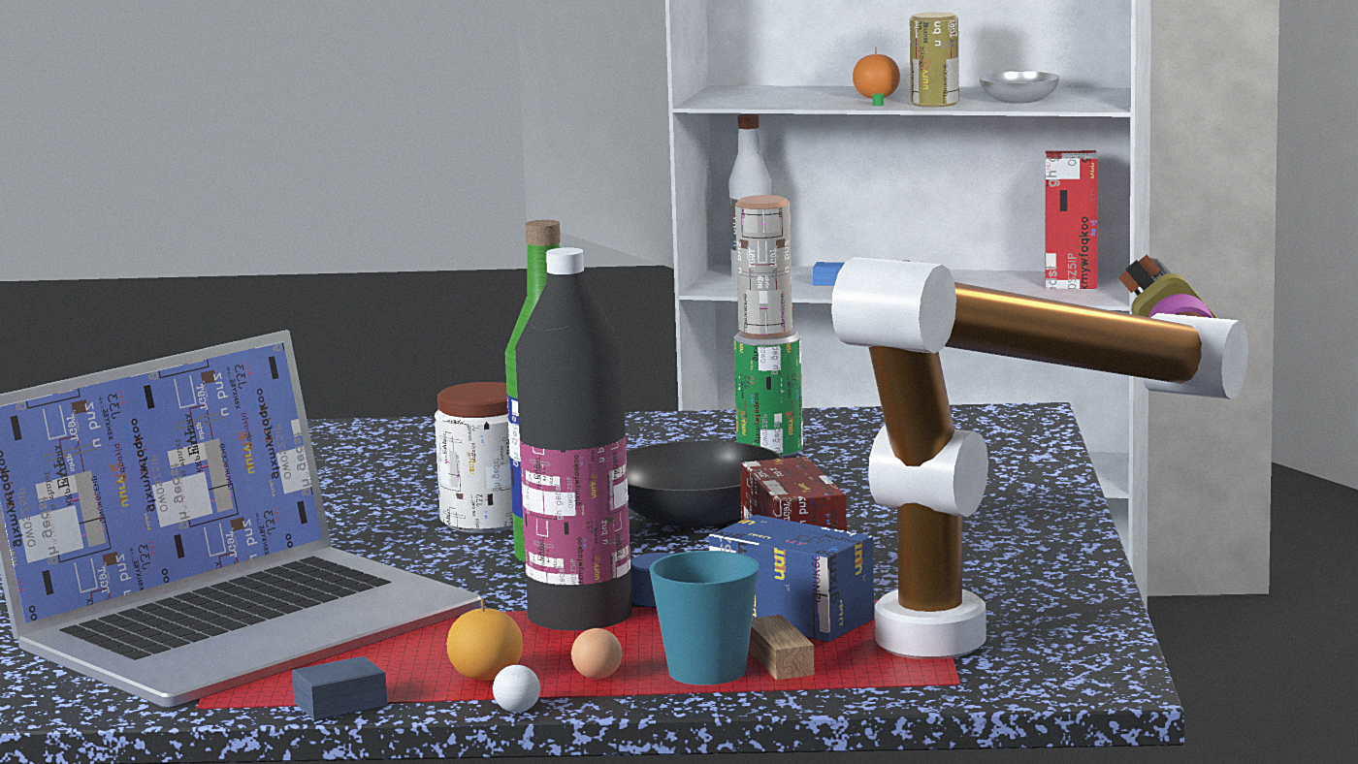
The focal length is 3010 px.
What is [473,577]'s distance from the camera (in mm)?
2637

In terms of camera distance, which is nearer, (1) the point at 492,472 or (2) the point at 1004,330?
(2) the point at 1004,330

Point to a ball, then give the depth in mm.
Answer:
(516,688), 2287 mm

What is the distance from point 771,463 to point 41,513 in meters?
0.634

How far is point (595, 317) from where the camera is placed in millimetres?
2446

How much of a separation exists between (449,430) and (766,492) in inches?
13.12

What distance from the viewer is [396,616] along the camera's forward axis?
2.503 metres

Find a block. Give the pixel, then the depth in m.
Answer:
(339,687), 2.303 m

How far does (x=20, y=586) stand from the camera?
248.7cm

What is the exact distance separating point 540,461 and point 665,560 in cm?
14.8

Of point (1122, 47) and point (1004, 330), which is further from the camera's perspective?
point (1122, 47)

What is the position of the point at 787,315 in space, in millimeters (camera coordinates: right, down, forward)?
(106, -65, 2952)

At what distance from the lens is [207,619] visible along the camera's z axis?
2.508m

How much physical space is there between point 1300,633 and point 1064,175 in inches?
30.59

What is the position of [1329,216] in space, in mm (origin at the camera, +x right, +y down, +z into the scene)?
(1081, -275, 4997)

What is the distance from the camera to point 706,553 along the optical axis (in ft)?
7.859

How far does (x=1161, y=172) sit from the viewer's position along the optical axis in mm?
4362

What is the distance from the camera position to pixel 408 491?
290.6 centimetres

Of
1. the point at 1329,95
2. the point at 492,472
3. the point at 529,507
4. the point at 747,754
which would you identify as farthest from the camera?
the point at 1329,95
